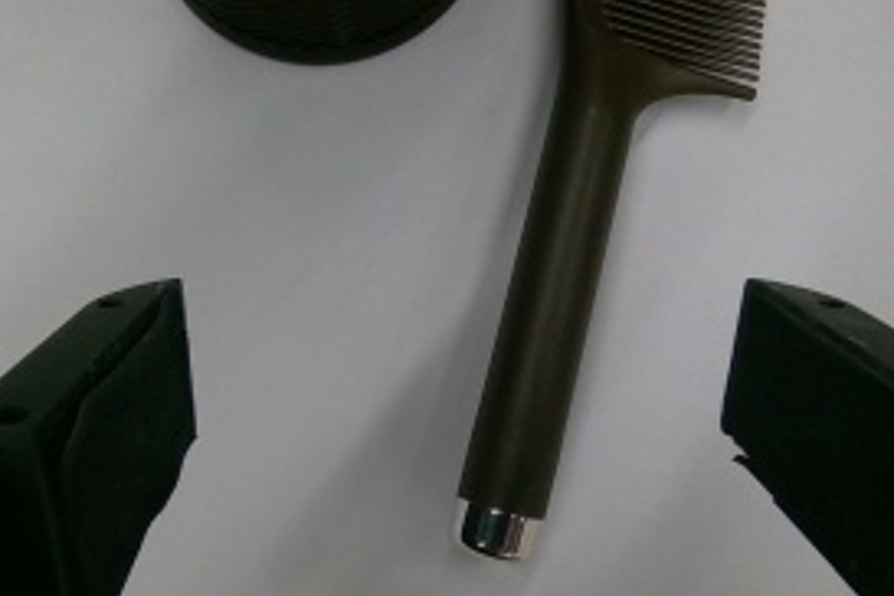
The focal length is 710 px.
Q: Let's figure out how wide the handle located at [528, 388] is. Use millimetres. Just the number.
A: 17
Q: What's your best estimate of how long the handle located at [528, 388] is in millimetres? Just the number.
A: 102
